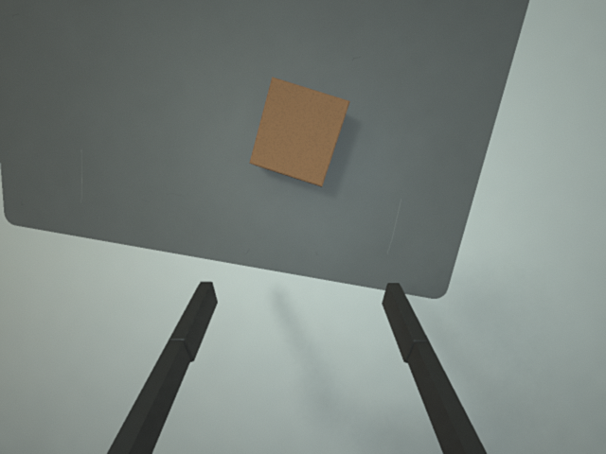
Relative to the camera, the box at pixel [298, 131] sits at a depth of 16.0 centimetres.
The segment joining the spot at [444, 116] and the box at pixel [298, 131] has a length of 11.7 centimetres.
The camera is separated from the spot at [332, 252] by 20.0 centimetres.
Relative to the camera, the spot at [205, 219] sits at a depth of 20.4 centimetres.
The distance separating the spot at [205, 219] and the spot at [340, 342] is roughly 17.1 centimetres.
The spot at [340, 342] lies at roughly 21.5 centimetres from the camera.
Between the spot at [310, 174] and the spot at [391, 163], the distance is 7.2 centimetres.
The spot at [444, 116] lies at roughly 17.6 centimetres from the camera.
